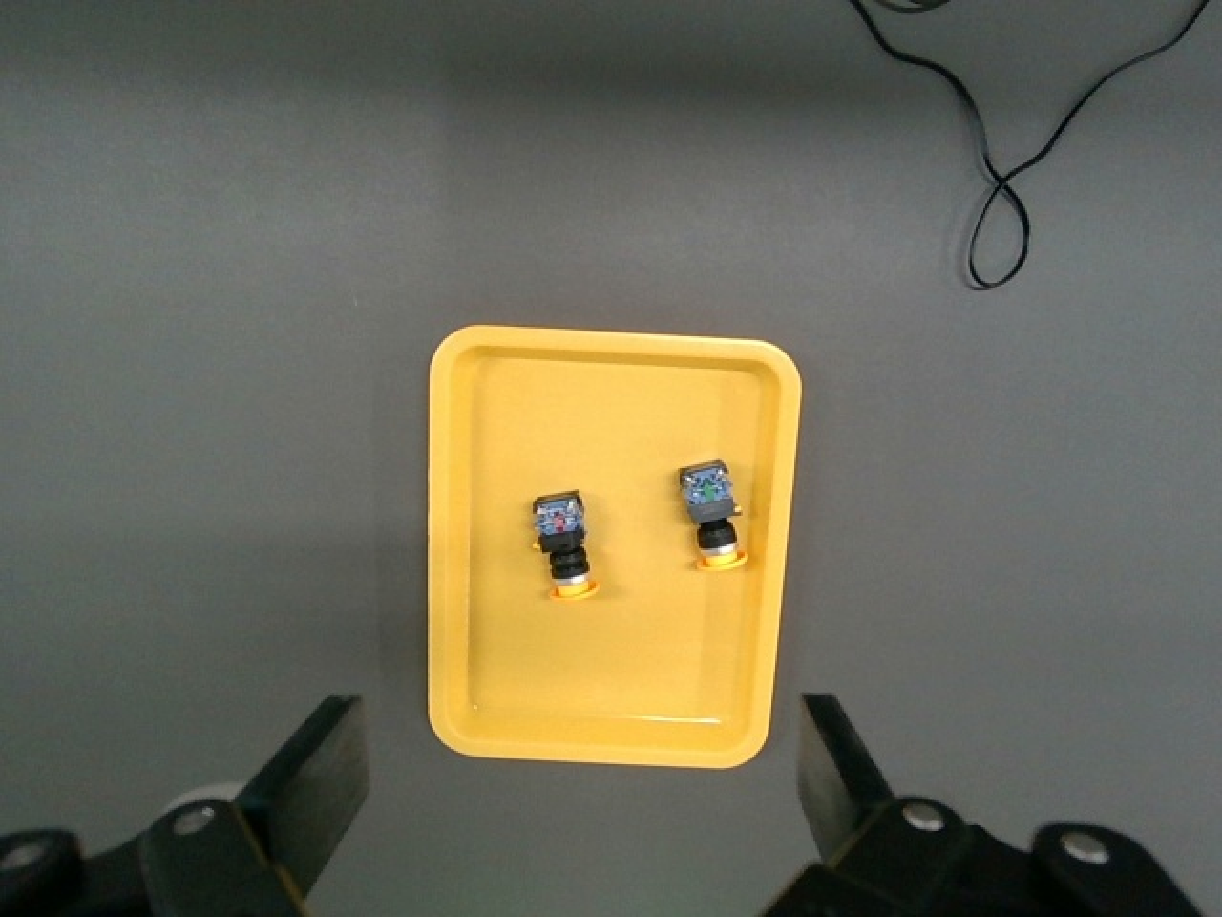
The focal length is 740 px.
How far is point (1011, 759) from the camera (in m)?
0.602
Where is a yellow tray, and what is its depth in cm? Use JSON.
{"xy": [642, 673], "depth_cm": 59.3}
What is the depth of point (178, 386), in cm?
55.9
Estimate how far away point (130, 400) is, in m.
0.561
